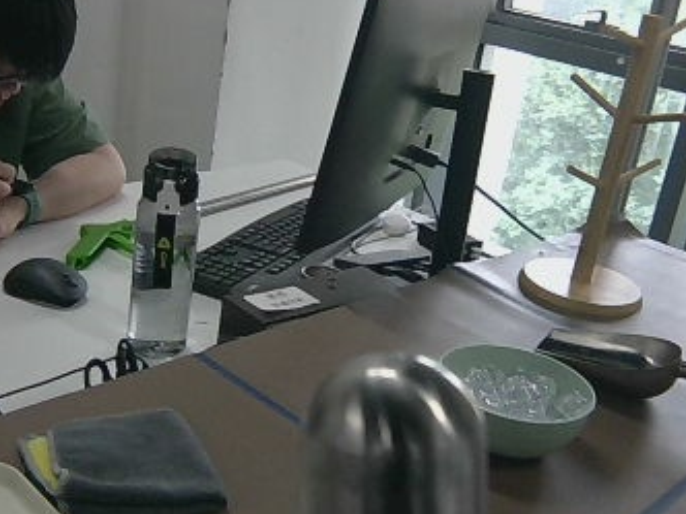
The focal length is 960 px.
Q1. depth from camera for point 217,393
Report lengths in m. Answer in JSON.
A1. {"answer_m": 0.846}

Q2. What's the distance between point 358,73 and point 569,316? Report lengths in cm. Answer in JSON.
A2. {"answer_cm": 37.8}

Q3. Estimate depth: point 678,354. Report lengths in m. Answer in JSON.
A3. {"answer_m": 0.958}

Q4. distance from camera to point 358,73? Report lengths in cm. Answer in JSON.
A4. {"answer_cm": 100.8}

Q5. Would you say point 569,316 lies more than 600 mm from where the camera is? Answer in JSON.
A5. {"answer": true}

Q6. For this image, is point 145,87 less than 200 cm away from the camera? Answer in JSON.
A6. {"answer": false}

